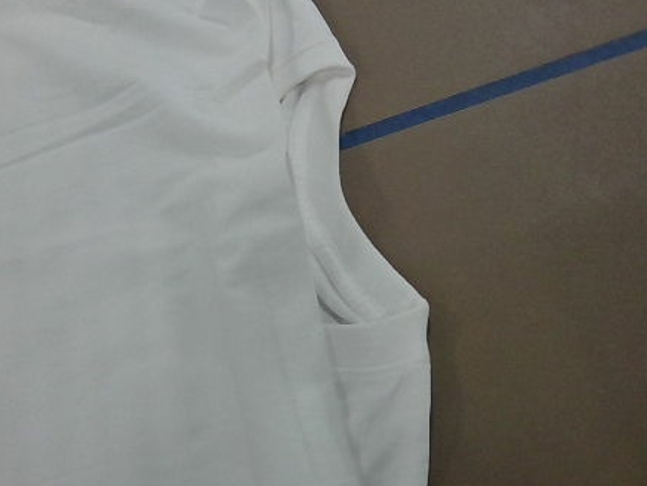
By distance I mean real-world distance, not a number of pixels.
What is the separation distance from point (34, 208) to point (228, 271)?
0.455ft

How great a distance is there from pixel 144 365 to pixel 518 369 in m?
0.18

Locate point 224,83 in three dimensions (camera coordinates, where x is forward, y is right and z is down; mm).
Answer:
(396, -57, -92)

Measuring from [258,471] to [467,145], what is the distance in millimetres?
183

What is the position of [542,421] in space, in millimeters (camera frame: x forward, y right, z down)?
(283, 91, 74)

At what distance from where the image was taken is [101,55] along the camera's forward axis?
17.32 inches

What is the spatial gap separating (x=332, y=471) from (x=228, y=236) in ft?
0.41

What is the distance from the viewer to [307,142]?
36.5cm

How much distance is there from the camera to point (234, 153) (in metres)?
0.37

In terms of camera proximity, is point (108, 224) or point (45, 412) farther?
point (108, 224)

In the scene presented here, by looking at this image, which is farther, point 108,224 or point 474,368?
point 108,224

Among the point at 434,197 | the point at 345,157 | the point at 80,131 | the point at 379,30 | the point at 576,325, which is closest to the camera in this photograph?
the point at 576,325

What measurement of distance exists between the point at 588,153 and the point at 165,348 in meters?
0.23

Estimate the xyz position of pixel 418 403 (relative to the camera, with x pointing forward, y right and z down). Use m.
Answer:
(0.295, 0.041, 0.069)

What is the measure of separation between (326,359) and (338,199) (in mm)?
83

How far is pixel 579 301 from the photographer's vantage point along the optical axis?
0.969 feet

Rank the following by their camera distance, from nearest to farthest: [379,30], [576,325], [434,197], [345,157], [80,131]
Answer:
[576,325]
[434,197]
[345,157]
[379,30]
[80,131]

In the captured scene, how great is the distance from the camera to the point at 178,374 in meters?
0.34

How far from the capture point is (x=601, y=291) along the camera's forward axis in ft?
0.96

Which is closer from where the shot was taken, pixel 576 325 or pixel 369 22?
pixel 576 325

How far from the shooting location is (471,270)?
0.32 metres

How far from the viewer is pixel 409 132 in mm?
353

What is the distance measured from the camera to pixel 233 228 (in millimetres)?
352
